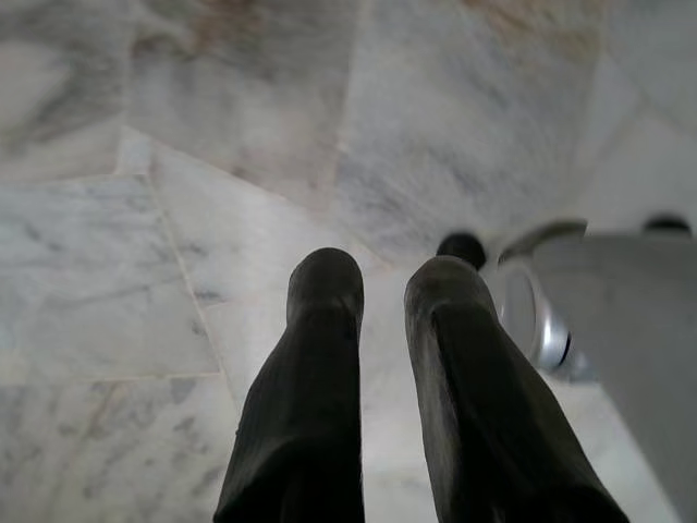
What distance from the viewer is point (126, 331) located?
700 mm

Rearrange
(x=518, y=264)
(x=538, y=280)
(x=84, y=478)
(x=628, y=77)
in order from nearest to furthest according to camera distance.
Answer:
(x=538, y=280), (x=518, y=264), (x=628, y=77), (x=84, y=478)

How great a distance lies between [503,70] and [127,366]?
71.2cm

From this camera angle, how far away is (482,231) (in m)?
0.612

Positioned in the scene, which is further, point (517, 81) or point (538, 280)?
point (517, 81)

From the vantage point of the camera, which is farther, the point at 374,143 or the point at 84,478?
the point at 84,478

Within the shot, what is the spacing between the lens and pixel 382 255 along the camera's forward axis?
0.631 meters

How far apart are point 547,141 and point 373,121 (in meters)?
0.233

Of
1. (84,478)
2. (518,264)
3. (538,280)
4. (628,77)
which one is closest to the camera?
(538,280)

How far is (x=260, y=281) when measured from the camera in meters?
0.659

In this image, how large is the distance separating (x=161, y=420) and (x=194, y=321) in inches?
7.21

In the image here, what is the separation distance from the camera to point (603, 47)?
1.854 ft

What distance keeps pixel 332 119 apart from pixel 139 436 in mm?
598

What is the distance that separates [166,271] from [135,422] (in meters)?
0.266

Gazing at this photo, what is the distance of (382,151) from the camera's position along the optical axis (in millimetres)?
609

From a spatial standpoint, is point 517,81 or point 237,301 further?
point 237,301

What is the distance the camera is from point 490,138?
593mm

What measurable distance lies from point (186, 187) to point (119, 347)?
0.931 ft

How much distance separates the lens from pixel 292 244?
0.643 metres

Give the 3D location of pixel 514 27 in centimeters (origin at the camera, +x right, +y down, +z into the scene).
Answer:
(21.2, -30.1, 57.1)

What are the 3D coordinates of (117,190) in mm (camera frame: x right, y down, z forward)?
(-351, -105, 663)

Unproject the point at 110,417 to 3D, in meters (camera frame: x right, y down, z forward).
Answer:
(-0.400, 0.262, 0.733)

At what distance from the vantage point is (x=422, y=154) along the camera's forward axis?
1.983 feet
